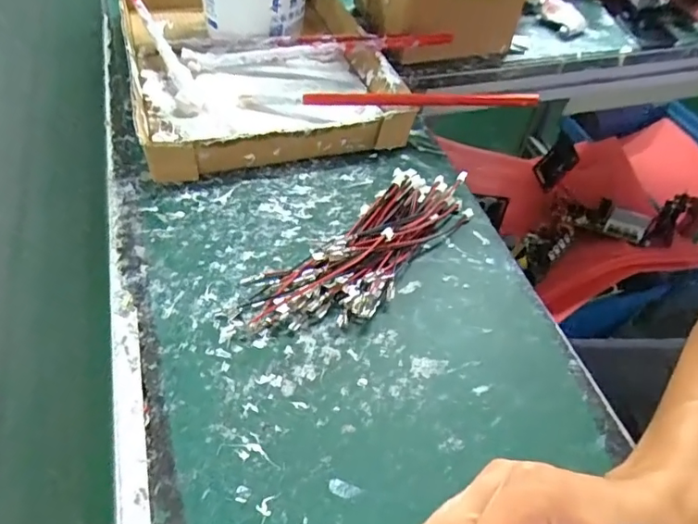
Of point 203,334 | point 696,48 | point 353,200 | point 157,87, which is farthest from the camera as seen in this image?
point 696,48

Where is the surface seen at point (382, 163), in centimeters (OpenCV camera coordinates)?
(3.0, -8.7, 45.8)

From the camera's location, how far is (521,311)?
1.193 ft

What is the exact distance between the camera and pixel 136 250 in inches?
14.72

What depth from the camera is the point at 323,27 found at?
640 mm

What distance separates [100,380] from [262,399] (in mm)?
98

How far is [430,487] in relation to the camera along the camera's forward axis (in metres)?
0.281

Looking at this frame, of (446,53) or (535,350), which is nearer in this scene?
(535,350)

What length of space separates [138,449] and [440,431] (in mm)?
169

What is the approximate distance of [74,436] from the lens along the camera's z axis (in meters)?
0.292

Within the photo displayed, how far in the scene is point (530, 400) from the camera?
320 mm

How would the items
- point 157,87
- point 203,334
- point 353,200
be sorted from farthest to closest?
point 157,87
point 353,200
point 203,334

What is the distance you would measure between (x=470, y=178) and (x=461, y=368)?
30.87 inches

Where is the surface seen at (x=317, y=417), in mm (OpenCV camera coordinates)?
(-18, 90, 302)

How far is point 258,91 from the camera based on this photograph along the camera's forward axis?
0.504 meters

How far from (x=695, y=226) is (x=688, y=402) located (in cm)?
87.2

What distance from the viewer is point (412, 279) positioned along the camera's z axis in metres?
0.375

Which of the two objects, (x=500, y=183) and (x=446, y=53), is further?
(x=500, y=183)

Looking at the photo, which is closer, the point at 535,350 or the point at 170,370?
the point at 170,370

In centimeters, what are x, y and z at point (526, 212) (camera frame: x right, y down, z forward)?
(35.6, -9.9, 104.6)

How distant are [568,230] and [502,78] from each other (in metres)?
0.486

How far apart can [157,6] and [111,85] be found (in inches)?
6.71

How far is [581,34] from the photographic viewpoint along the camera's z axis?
60.9 cm
